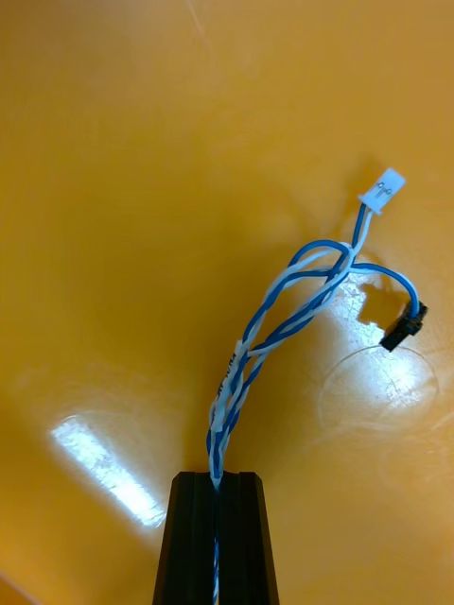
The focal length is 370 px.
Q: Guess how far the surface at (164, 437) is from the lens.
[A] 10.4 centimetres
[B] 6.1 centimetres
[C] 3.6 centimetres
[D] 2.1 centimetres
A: [A] 10.4 centimetres
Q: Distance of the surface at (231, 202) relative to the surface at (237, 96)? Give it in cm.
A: 2.1 centimetres
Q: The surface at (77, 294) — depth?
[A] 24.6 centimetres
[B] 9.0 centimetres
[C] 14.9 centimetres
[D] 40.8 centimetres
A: [B] 9.0 centimetres
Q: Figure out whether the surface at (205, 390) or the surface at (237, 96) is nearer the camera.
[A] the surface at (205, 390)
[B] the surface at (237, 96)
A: [B] the surface at (237, 96)
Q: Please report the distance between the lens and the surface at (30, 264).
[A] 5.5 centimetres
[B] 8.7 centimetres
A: [B] 8.7 centimetres
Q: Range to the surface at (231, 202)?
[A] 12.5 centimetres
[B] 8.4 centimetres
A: [B] 8.4 centimetres
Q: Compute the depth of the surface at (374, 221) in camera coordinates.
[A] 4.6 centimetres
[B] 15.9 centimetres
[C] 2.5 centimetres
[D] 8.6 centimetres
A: [D] 8.6 centimetres
